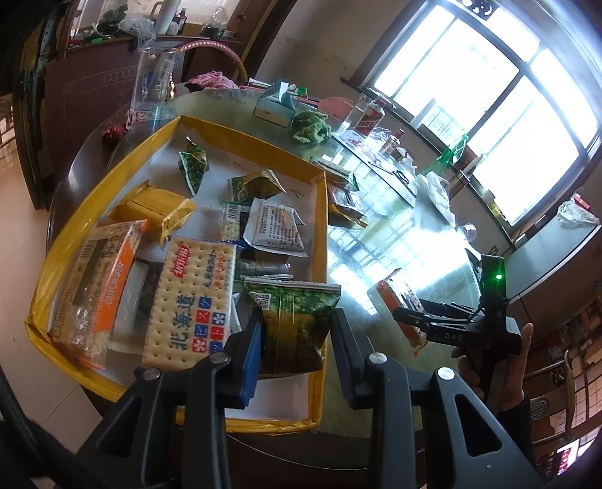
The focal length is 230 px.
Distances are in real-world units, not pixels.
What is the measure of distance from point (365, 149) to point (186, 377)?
73.7cm

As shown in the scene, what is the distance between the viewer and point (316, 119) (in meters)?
0.465

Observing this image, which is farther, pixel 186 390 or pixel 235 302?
pixel 235 302

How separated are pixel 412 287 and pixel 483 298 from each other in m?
0.210

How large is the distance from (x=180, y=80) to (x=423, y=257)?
147.6cm

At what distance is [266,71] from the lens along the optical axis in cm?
142.5

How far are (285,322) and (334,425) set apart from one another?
0.182 metres

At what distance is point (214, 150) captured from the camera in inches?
11.13

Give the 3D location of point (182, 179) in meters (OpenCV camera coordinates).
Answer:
(-0.133, -0.086, 0.234)

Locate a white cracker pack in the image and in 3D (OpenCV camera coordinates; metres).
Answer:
(192, 301), at (-0.071, 0.031, 0.141)

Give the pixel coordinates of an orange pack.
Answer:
(94, 286)

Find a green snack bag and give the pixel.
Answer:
(297, 316)

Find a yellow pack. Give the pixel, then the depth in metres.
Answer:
[154,211], 0.166 metres

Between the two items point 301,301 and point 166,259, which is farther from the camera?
point 166,259

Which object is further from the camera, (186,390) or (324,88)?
(324,88)

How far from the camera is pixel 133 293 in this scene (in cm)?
13.9

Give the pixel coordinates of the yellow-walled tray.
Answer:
(72,233)

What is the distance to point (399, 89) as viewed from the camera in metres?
1.279

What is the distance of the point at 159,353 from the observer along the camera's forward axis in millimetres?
113

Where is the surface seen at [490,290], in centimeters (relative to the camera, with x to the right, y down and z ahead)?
(19.8, 3.8, 17.6)

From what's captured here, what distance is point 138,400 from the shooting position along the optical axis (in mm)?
49

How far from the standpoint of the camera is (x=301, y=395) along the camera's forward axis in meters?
0.167
